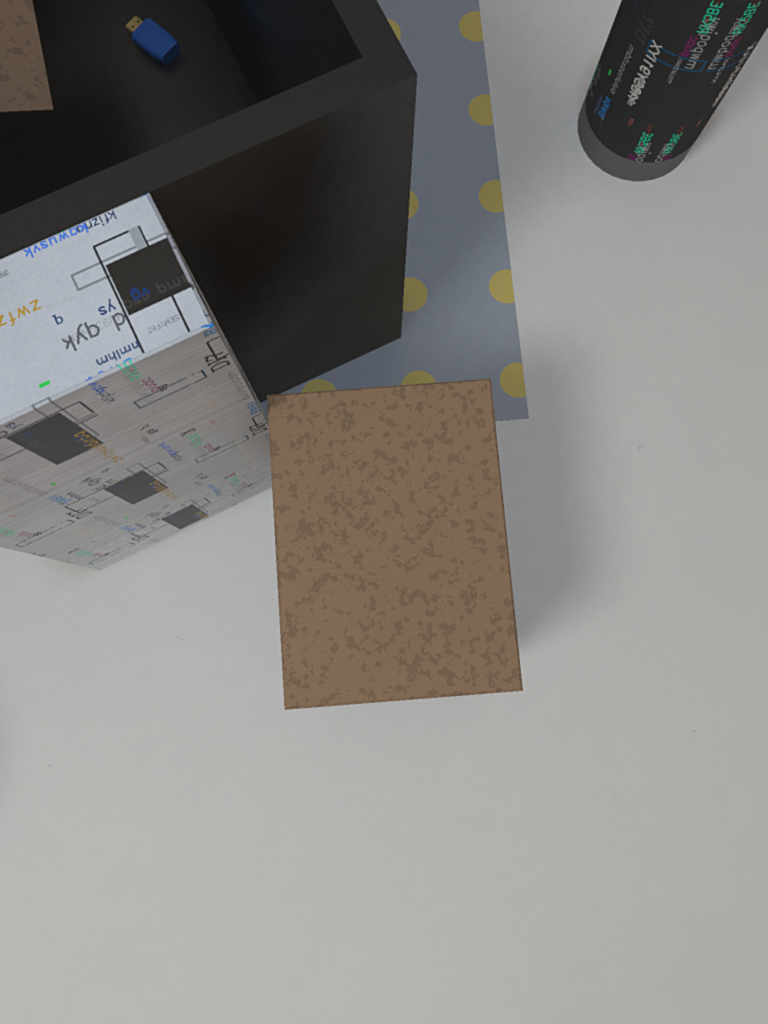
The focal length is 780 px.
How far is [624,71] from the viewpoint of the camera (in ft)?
1.036

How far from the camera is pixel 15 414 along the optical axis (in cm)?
17.5

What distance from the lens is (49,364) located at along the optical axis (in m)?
0.176

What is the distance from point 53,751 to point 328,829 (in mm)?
121

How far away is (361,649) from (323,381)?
15.4 cm

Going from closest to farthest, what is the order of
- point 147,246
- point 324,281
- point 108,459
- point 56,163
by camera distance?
point 147,246
point 108,459
point 324,281
point 56,163

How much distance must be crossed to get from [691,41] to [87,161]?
267 millimetres

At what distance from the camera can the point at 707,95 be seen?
31.4 centimetres

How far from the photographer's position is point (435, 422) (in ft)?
0.827

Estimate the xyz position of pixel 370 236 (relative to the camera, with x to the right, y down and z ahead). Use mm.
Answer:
(-4, -90, 255)

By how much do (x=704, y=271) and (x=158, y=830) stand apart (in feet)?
1.142

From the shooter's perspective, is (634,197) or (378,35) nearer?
(378,35)

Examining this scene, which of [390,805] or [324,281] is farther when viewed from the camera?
[390,805]

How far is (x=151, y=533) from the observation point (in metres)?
0.323

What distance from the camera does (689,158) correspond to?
1.222ft

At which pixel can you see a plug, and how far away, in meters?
(153,40), 0.370 meters

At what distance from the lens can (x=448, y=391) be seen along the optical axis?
0.254m

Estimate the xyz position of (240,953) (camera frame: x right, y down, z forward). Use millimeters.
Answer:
(-58, 180, 317)
